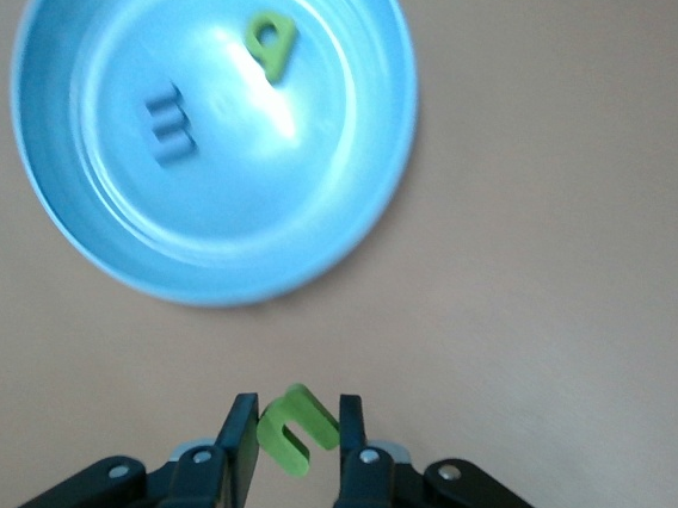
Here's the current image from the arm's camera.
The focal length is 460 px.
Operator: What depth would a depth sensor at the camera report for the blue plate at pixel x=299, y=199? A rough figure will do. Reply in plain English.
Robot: In this image, the depth of the blue plate at pixel x=299, y=199 is roughly 241 mm.
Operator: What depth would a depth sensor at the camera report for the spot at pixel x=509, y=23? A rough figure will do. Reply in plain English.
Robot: In this image, the depth of the spot at pixel x=509, y=23 is roughly 237 mm.
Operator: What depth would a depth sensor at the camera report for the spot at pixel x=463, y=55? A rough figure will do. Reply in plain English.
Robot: In this image, the depth of the spot at pixel x=463, y=55 is roughly 239 mm.
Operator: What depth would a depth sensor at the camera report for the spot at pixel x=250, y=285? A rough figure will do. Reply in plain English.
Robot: In this image, the depth of the spot at pixel x=250, y=285 is roughly 227 mm.
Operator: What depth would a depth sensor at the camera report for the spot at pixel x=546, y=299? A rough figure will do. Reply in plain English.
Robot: In this image, the depth of the spot at pixel x=546, y=299 is roughly 241 mm.
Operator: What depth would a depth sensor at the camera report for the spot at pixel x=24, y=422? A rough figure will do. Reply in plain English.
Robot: In this image, the depth of the spot at pixel x=24, y=422 is roughly 260 mm.
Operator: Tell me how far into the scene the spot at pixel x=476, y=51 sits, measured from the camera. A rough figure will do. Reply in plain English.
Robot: Seen from the camera, the spot at pixel x=476, y=51 lies at a depth of 238 mm.
